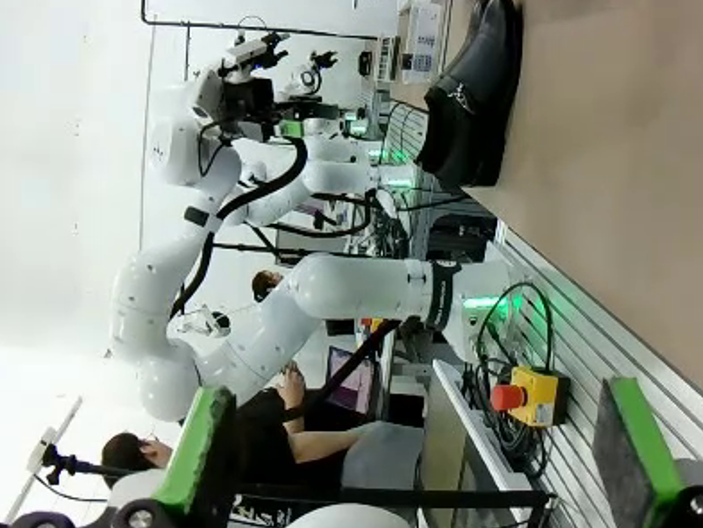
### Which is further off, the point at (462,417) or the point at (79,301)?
The point at (79,301)

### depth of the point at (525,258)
1.1m

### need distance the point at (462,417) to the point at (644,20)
0.9m

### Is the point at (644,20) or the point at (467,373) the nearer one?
The point at (644,20)

